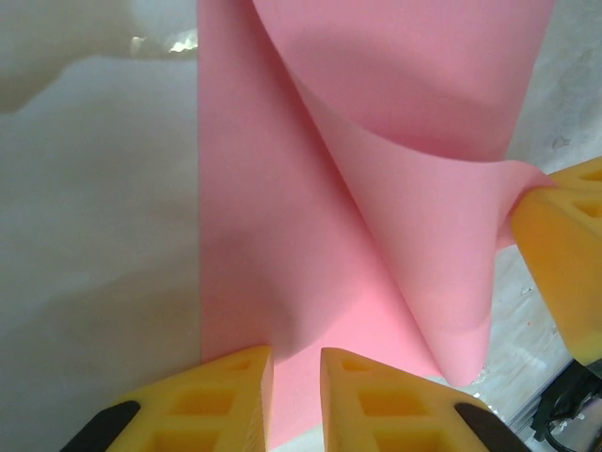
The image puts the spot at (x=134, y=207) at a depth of 6.0 cm.
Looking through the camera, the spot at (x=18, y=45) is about 4.5 cm away.
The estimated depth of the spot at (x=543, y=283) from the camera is 8.5 cm.
